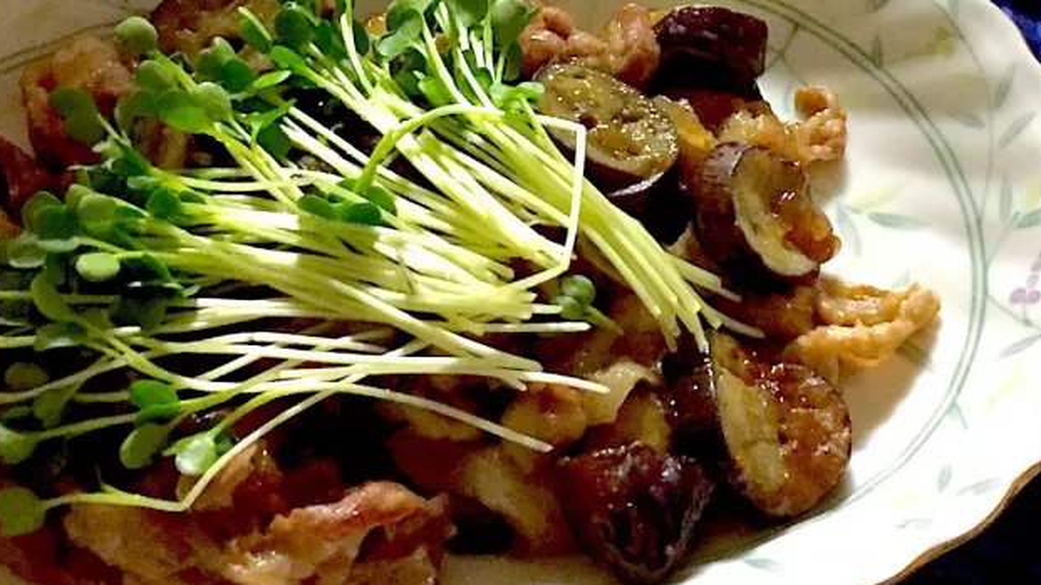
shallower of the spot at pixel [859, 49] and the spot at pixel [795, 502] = the spot at pixel [795, 502]
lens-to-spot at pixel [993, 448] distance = 461 millimetres
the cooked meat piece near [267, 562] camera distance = 444 millimetres
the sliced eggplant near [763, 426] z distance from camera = 464 millimetres
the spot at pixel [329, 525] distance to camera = 445 millimetres
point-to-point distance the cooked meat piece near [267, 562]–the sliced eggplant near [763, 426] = 98 millimetres
